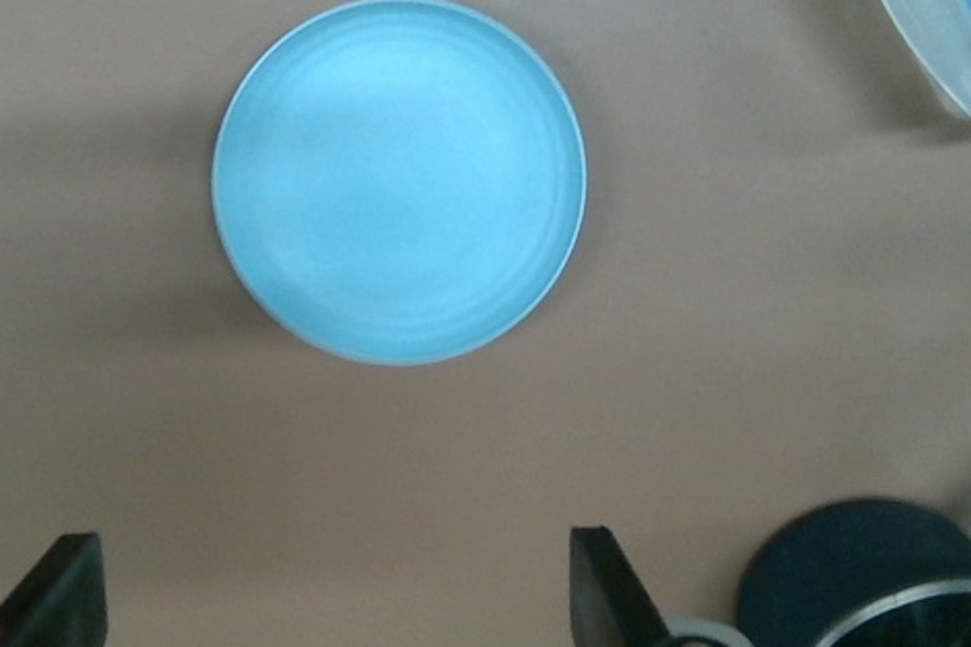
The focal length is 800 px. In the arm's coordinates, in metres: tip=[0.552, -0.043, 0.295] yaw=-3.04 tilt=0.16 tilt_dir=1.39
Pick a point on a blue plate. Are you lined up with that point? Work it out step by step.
Blue plate: pixel (402, 170)
Where the gripper would land: (390, 219)
Offset right in the picture ~ 0.008 m
Offset up in the picture ~ 0.027 m
Picture right, in the arm's axes = (cos(yaw), sin(yaw)) = (cos(-3.04), sin(-3.04)) = (-0.995, -0.101)
Picture up, in the arm's axes = (-sin(yaw), cos(yaw)) = (0.101, -0.995)
Move = offset right * picture right + offset up * picture up = 0.008 * (-0.995, -0.101) + 0.027 * (0.101, -0.995) = (-0.005, -0.028) m
Goal = tip + move = (0.552, -0.043) + (-0.005, -0.028) = (0.547, -0.071) m
Distance to move = sqrt((-0.005)**2 + (-0.028)**2) = 0.028 m
Lined up (within 0.02 m)? 0.028 >= 0.02, so no
